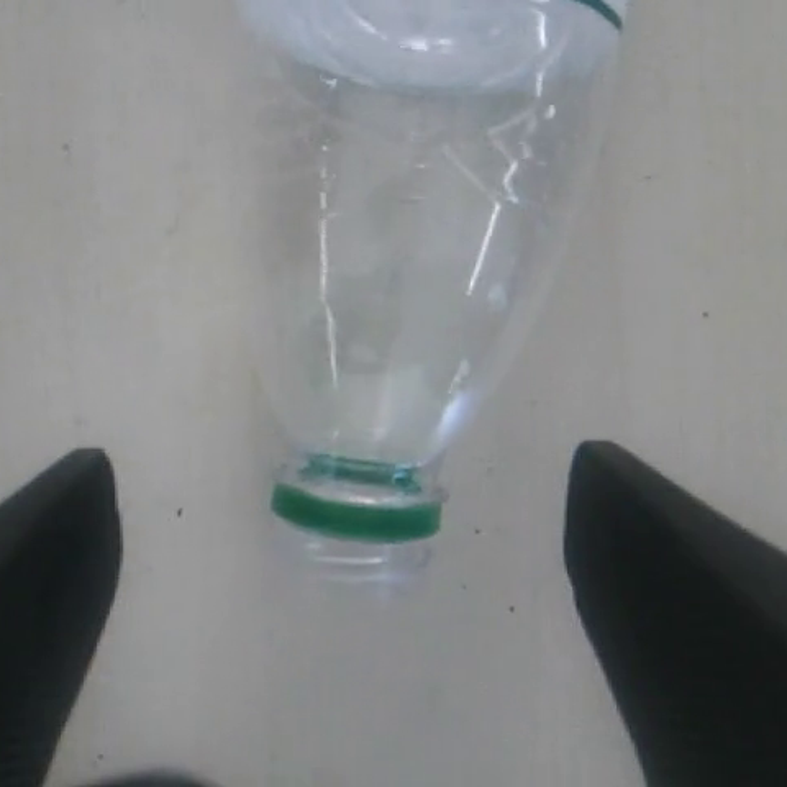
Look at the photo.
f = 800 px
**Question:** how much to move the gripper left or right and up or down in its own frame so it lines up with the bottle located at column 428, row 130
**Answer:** right by 17 millimeters, up by 56 millimeters

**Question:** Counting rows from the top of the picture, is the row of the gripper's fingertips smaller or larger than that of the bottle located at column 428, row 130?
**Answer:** larger

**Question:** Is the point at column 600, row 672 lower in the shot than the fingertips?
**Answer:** yes

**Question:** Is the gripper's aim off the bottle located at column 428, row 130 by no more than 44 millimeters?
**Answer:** no

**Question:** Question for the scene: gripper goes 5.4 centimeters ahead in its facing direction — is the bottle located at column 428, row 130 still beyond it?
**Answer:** yes

